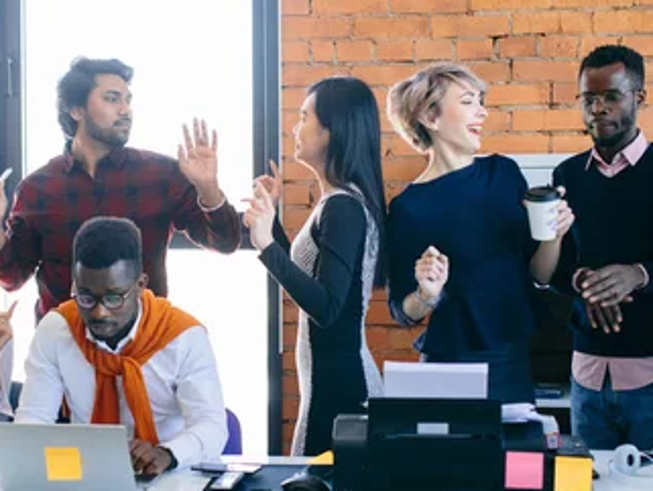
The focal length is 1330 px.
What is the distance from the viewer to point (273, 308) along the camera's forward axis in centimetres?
495

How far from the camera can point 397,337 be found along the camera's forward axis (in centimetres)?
485

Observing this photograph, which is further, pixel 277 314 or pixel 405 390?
pixel 277 314

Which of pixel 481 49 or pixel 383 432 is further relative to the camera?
pixel 481 49

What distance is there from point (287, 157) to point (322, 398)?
4.96 feet

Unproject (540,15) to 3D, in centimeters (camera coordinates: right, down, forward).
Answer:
(75, -81, 475)

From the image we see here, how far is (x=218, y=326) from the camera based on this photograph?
5.15 meters

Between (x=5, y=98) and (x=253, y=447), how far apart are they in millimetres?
1671

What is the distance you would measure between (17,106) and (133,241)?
7.12 feet

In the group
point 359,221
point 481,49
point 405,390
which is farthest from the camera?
point 481,49

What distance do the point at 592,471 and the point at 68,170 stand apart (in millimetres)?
1763

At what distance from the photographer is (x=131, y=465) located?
9.29 feet

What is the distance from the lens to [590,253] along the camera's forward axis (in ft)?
12.0

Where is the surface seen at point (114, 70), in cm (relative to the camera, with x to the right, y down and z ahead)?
(-62, -52, 387)

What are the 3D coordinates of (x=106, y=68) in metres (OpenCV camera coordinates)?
(-0.64, -0.52, 3.86)

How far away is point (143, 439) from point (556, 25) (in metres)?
2.34

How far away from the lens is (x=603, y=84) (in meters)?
3.64

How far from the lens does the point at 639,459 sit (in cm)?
313

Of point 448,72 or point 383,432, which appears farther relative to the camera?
point 448,72

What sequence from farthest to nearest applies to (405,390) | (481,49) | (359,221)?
(481,49) > (359,221) > (405,390)

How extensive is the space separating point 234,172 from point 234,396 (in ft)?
2.83

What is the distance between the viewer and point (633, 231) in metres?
3.63

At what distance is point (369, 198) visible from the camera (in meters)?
3.58
